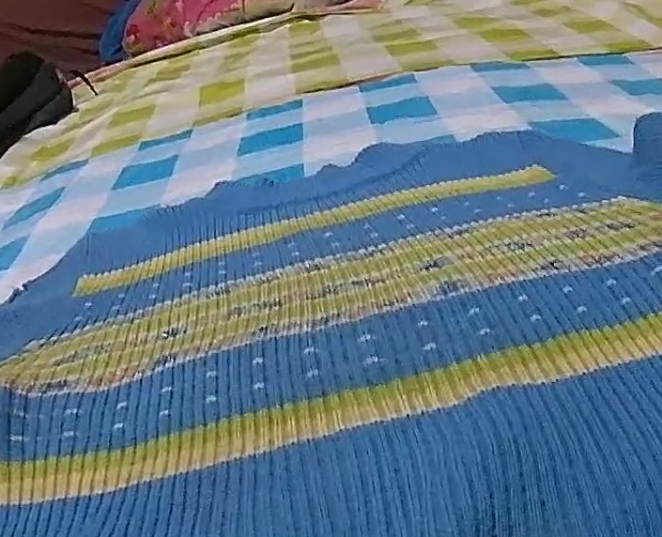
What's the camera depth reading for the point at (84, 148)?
75.0 centimeters
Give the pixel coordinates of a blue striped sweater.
(394, 497)
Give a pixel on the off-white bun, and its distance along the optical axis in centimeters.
This photo doesn't show any off-white bun.
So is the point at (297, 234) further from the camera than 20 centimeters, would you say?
yes
